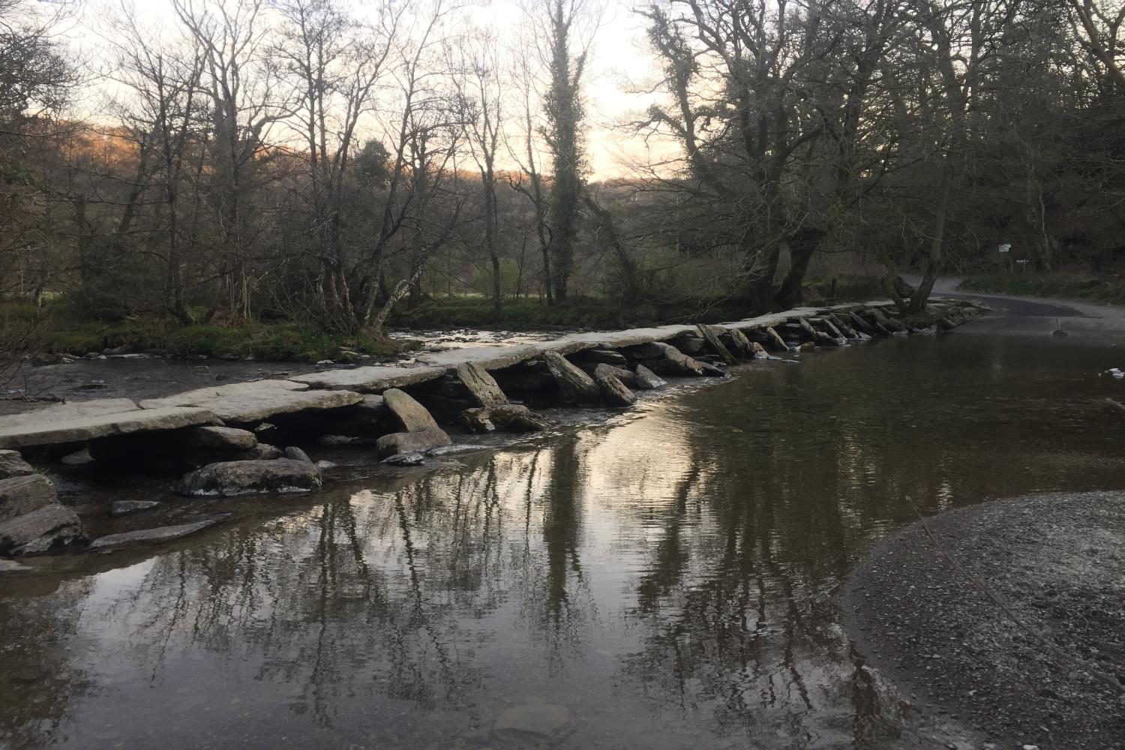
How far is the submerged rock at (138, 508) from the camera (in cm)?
582.4
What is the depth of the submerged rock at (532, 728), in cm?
282.6
